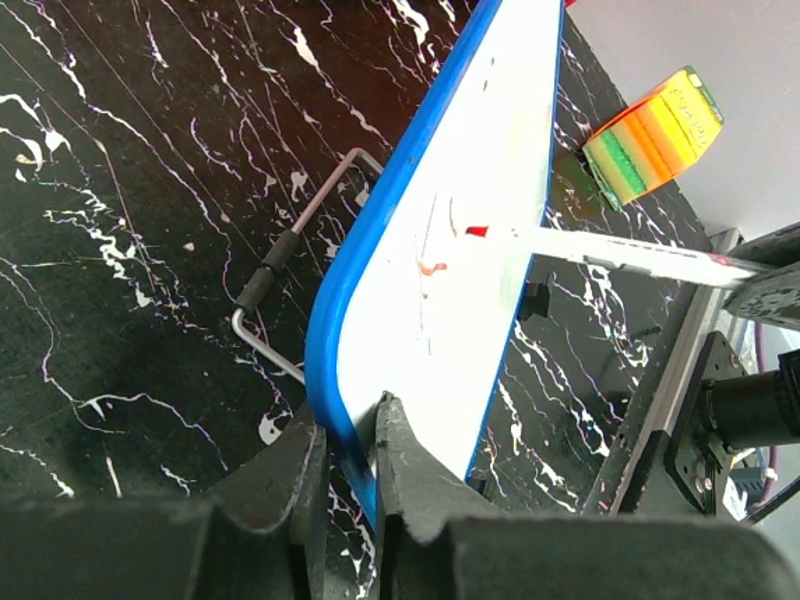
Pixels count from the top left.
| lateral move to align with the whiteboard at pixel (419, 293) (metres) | 0.02 to the right |
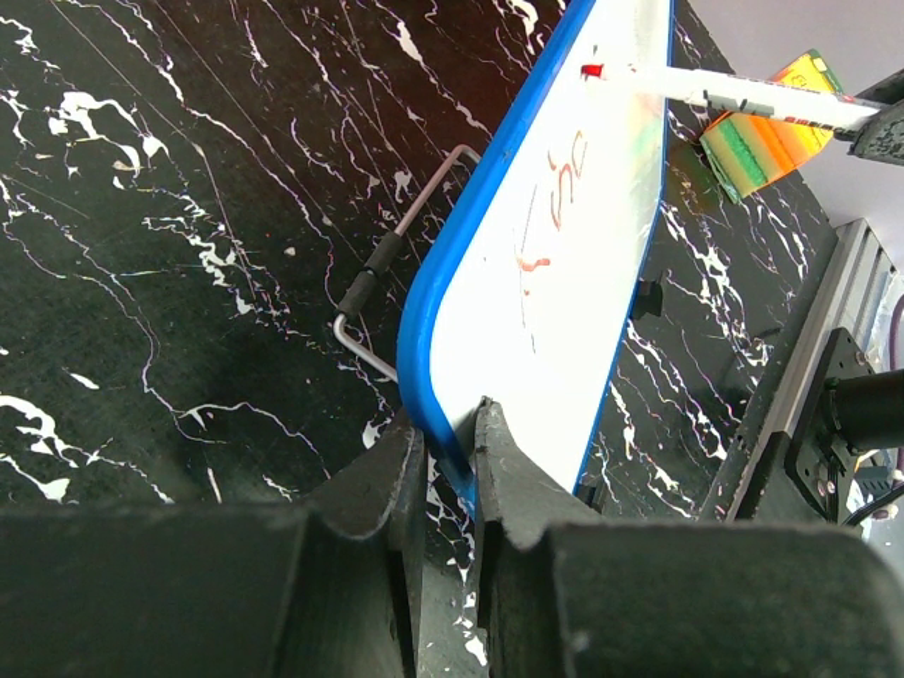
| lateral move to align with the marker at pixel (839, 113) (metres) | 0.12 to the right |
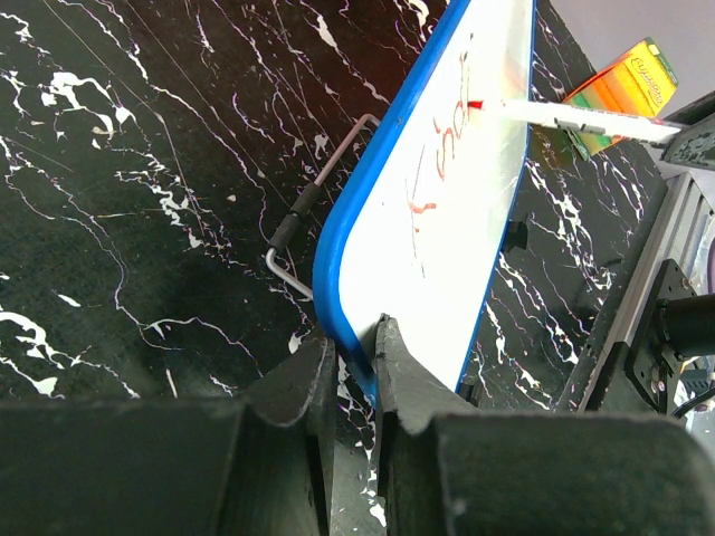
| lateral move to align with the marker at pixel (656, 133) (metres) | 0.13 to the right |
